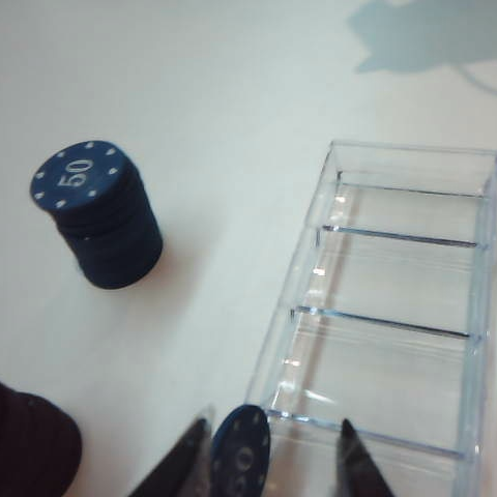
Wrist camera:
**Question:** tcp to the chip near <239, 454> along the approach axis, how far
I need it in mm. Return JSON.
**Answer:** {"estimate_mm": 29}

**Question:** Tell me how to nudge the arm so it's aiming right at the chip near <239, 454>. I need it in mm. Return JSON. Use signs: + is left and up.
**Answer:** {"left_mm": 15, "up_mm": -43}

